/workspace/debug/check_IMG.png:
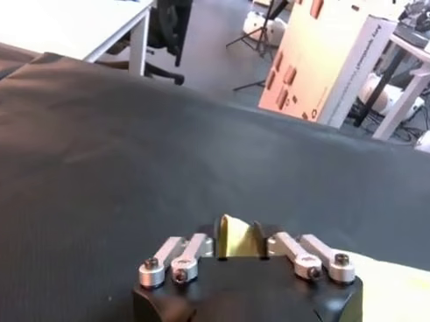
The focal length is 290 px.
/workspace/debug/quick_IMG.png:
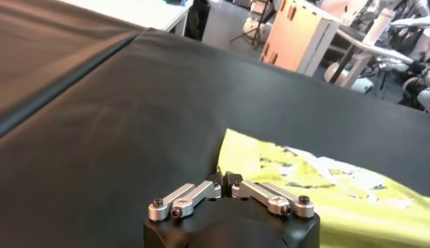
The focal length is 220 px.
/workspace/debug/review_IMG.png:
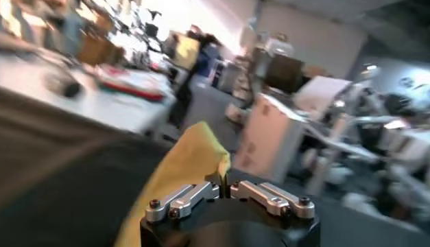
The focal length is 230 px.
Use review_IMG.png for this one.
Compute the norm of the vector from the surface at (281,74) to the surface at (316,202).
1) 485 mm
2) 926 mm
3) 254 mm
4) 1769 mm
4
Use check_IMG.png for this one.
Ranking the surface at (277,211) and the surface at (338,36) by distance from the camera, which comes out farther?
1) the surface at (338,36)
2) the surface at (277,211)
1
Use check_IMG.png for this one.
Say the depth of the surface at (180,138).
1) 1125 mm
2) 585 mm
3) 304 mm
3
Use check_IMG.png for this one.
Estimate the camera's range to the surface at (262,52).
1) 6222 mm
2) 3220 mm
2
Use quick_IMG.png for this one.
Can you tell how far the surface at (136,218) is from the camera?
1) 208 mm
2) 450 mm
1
